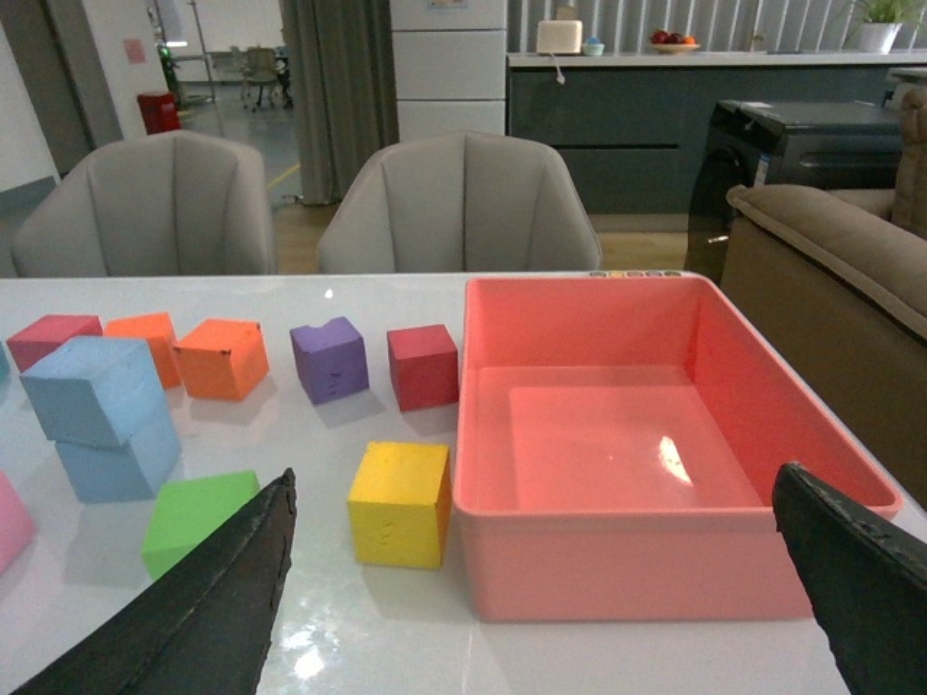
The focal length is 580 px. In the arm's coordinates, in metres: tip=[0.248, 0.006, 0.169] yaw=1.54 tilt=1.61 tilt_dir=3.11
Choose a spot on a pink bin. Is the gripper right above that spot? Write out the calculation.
Pink bin: pixel (636, 558)
Spot straight below the gripper: below the picture
Error right in the picture ≈ 0.082 m
Error up in the picture ≈ 0.157 m
Picture right, in the arm's axes = (cos(yaw), sin(yaw)) = (cos(1.54), sin(1.54)) = (0.031, 1.000)
Picture up, in the arm's axes = (-sin(yaw), cos(yaw)) = (-1.000, 0.031)
Move = error right × picture right + error up × picture up = 0.082 × (0.031, 1.000) + 0.157 × (-1.000, 0.031) = (-0.154, 0.087) m
New position = tip + move = (0.248, 0.006) + (-0.154, 0.087) = (0.094, 0.093) m
Distance to move = √((-0.154)² + 0.087²) = 0.177 m
Lined up (within 0.02 m)? 0.177 ≥ 0.02, so no
